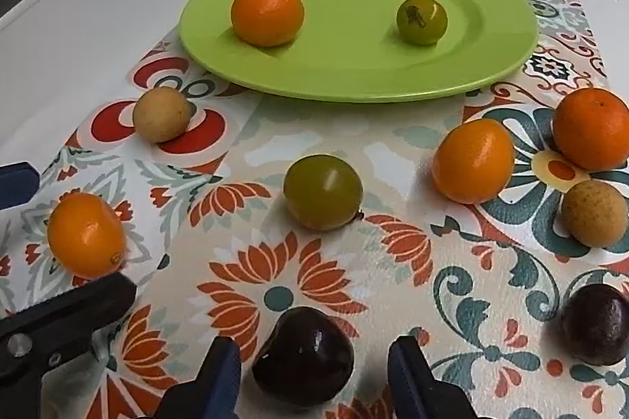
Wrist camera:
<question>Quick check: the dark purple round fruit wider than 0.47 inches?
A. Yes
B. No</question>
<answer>A</answer>
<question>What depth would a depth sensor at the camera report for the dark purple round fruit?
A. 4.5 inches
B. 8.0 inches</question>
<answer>A</answer>
